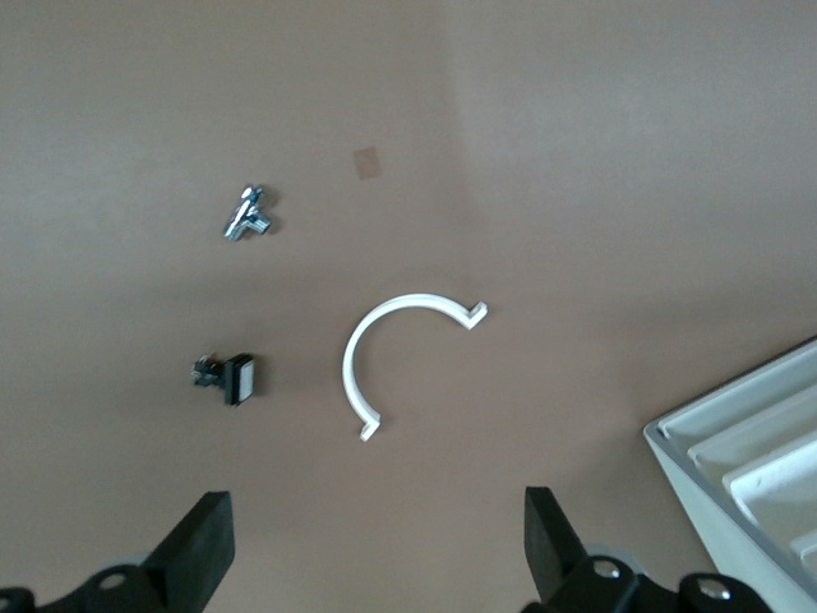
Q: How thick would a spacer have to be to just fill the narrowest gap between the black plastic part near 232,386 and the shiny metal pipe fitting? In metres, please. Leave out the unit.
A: 0.124
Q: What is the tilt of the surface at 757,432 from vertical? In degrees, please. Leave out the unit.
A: 31
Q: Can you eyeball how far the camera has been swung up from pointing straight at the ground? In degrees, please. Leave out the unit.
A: 12
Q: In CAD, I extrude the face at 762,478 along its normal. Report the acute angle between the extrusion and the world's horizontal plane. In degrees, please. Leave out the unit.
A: 87
